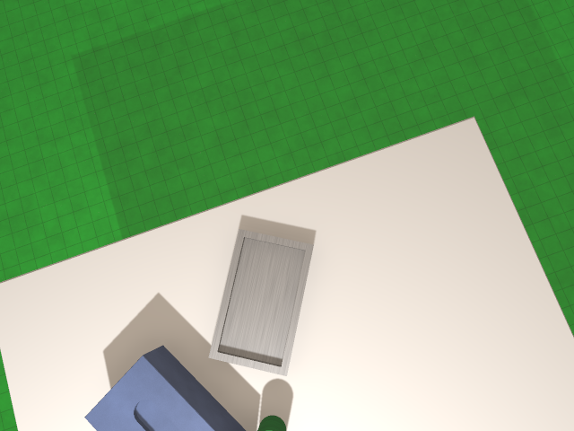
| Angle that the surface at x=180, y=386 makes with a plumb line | 0 degrees |
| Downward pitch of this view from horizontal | 81 degrees |
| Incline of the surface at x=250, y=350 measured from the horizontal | 0 degrees |
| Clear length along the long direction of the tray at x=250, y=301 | 0.132 m |
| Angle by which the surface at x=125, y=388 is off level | 0 degrees |
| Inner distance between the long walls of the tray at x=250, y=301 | 0.074 m |
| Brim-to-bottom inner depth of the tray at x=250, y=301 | 0.008 m |
